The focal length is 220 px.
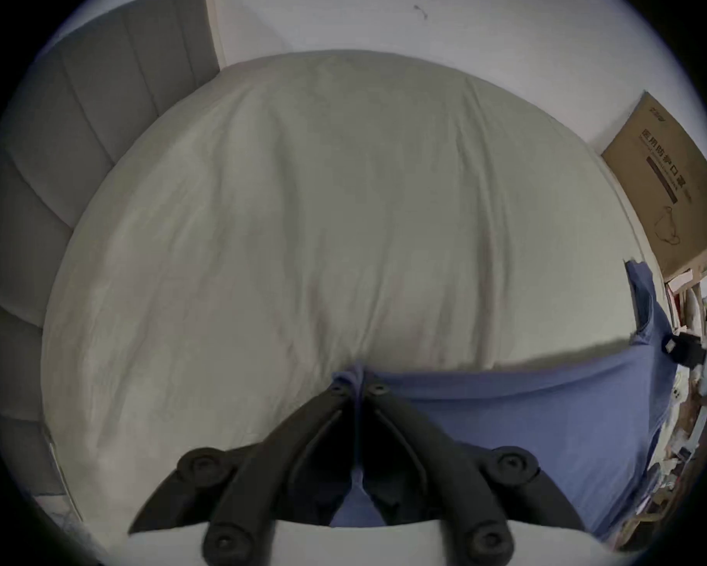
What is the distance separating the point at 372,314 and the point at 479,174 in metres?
0.17

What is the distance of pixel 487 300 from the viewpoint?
0.12m

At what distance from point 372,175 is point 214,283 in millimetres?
135

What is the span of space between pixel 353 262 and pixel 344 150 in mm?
109

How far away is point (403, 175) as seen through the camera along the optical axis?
0.516 ft

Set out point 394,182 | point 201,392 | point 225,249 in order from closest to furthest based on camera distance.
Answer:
1. point 201,392
2. point 225,249
3. point 394,182

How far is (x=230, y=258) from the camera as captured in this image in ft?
0.41

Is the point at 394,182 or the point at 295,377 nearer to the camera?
the point at 295,377

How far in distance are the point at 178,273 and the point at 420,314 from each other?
0.16 meters

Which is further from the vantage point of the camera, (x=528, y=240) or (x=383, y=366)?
(x=528, y=240)

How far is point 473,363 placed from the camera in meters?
0.11

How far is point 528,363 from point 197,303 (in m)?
0.21

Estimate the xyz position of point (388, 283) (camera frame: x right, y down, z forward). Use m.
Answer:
(0.020, 0.000, 0.123)

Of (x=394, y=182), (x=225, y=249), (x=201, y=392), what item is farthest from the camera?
(x=394, y=182)

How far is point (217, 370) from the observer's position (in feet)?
0.33

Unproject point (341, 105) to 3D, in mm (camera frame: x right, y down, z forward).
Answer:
(-15, -209, 204)

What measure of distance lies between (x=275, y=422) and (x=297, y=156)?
190 mm

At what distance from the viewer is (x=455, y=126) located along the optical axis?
0.20m

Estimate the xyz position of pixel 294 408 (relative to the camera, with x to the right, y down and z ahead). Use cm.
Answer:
(-3.0, 6.3, 9.7)

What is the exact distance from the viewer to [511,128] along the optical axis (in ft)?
0.76

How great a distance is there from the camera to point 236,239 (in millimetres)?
130

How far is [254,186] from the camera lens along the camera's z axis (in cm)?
14.8

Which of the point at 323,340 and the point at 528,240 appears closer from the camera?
the point at 323,340
